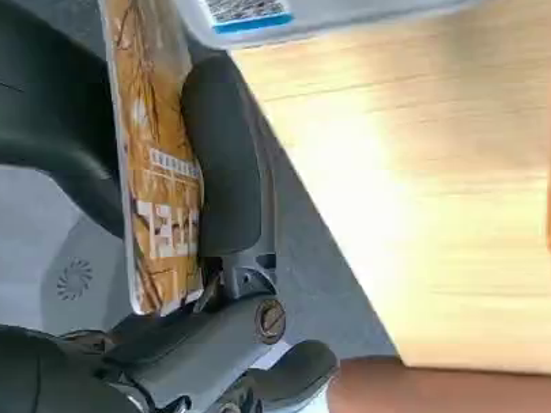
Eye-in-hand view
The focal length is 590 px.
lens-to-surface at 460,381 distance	0.53 metres
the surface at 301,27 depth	0.17 metres
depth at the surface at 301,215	1.95 metres
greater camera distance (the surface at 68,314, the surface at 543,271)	the surface at 68,314
